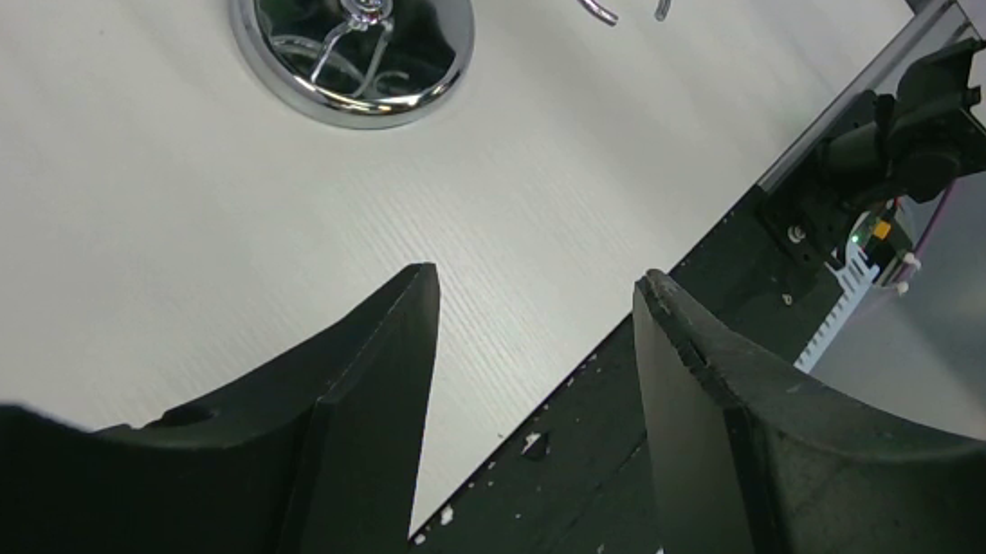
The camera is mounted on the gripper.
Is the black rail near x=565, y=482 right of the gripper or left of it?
Right
